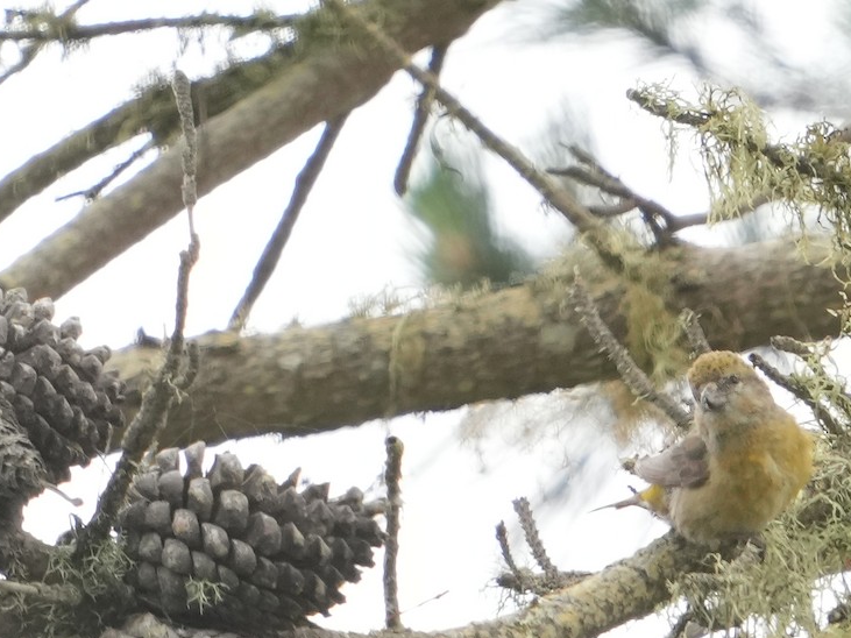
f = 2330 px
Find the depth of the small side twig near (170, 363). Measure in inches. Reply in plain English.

By my estimate, the small side twig near (170, 363) is 30.6 inches from the camera.

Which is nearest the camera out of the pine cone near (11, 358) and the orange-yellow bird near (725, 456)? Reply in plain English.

The pine cone near (11, 358) and the orange-yellow bird near (725, 456) differ in depth, and the closer of them is the pine cone.

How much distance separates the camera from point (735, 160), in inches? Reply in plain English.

The depth of point (735, 160) is 35.9 inches.

